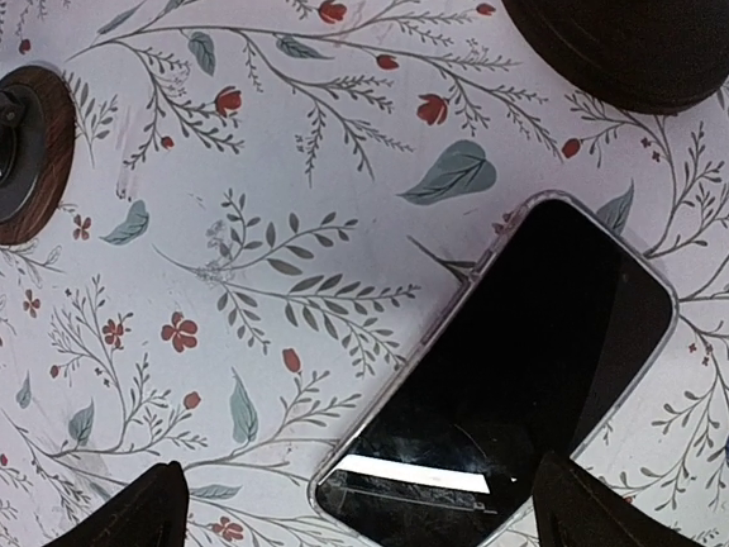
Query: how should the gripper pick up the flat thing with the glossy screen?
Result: gently, by its long edges
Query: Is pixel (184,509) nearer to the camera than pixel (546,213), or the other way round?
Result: pixel (184,509)
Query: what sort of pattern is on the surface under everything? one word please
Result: floral
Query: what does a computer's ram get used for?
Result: short-term working memory
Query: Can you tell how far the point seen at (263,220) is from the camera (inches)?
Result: 6.1 inches
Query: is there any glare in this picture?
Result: yes, there's a bright white streak reflected near the bottom of the glossy black surface.
